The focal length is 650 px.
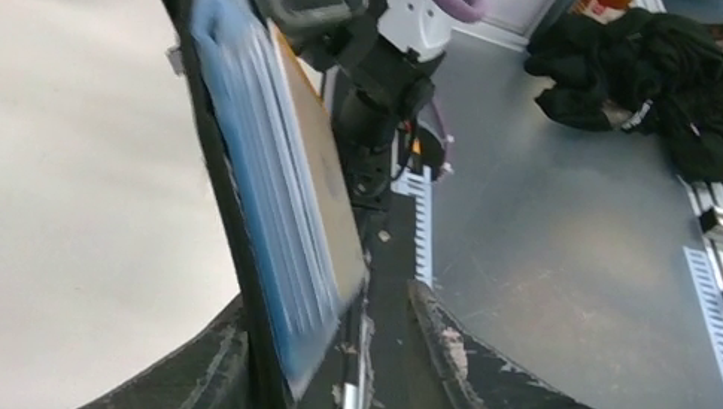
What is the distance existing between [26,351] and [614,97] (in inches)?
29.26

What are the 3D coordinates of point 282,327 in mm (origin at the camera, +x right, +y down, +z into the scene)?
(-14, 22, 115)

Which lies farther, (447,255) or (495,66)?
(495,66)

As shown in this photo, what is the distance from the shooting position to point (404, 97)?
0.603 metres

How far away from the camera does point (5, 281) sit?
48.1 cm

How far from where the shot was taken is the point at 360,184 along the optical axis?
644mm

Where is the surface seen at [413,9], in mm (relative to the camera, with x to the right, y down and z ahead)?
(43, -163, 543)

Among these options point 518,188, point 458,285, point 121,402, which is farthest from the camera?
point 518,188

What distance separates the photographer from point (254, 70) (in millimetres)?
116

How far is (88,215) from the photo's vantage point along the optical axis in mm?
538

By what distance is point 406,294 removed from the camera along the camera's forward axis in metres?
0.603

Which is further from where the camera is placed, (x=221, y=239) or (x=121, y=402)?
(x=221, y=239)

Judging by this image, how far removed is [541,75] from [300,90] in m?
0.824

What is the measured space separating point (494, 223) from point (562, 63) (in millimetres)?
281

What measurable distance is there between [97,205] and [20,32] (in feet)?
0.725

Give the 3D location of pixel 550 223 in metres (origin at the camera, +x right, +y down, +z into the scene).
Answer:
(0.214, 0.021, 0.737)

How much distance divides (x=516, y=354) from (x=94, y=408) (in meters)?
0.574

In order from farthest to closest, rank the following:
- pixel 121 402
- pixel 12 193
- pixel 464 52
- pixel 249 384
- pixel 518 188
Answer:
pixel 464 52 → pixel 518 188 → pixel 12 193 → pixel 249 384 → pixel 121 402

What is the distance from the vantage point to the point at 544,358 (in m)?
0.621

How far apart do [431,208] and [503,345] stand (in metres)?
0.159

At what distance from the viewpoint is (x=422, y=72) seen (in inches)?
23.25

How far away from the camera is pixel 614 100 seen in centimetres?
85.7

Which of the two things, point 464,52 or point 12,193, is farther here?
point 464,52
